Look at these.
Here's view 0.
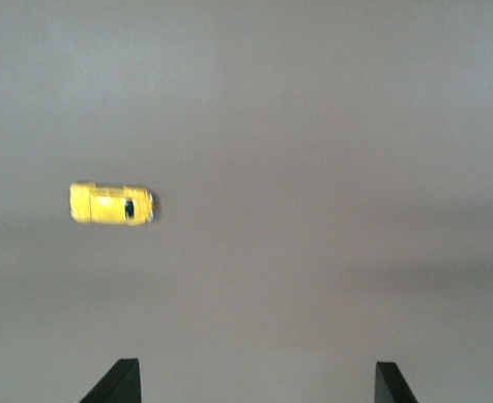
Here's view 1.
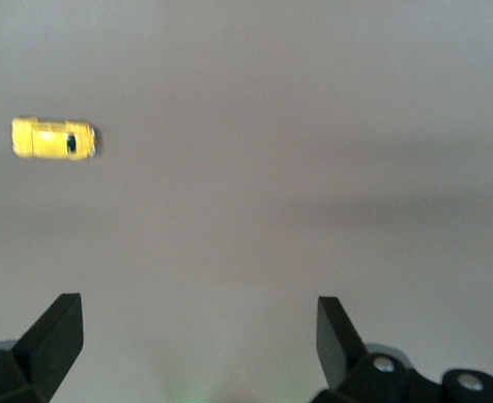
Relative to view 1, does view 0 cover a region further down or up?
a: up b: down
a: up

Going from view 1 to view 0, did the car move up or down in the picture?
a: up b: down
b: down

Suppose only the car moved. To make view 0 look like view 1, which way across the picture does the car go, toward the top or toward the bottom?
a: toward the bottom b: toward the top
b: toward the top

